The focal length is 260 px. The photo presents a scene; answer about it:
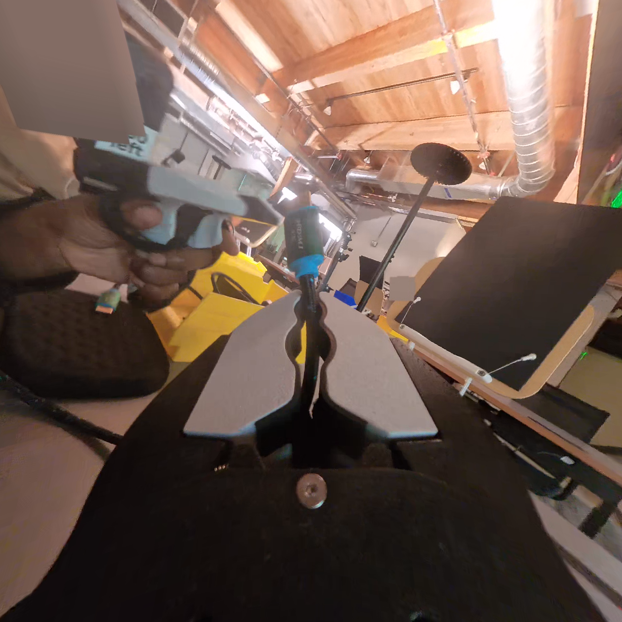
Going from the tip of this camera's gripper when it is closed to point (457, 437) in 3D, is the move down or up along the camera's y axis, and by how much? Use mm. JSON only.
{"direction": "down", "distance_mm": 39}

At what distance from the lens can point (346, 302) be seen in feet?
8.443

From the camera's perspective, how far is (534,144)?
2.151 m

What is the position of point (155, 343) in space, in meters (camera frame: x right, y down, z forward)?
(-0.180, 0.038, 0.301)

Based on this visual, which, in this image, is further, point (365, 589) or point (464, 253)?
point (464, 253)

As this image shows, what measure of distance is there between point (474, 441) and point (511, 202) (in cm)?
82.0

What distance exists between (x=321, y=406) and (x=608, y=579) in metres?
0.609

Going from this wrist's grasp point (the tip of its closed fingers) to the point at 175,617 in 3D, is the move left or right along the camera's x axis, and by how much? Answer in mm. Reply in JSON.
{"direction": "left", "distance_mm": 19}

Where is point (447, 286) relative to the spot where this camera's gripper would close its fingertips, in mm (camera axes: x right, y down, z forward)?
(331, -52, 489)

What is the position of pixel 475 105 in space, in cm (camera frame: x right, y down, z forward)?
(191.7, -239.8, 304.9)

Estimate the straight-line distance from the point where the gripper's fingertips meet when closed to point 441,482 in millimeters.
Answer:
104

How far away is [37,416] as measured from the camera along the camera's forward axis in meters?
0.181

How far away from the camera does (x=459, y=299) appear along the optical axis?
0.601 m

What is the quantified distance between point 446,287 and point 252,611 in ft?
2.273

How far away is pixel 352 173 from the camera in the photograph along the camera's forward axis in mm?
4728

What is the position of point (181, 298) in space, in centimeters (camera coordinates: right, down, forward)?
(-22.5, -2.2, 45.6)

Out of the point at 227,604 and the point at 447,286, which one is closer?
the point at 227,604

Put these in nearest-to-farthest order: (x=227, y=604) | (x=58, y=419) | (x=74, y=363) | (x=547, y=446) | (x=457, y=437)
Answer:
(x=227, y=604) < (x=457, y=437) < (x=58, y=419) < (x=74, y=363) < (x=547, y=446)

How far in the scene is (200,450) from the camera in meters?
0.060

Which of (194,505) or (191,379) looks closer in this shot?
(194,505)

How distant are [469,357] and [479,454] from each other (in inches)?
21.74

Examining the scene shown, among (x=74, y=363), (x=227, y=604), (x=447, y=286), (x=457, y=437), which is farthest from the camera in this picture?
(x=447, y=286)

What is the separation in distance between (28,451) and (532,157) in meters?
3.327

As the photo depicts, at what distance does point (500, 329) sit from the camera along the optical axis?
0.525 m

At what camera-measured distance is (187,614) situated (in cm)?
3.7

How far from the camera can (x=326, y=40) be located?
3.252m

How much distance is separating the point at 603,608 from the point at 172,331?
58.8 centimetres
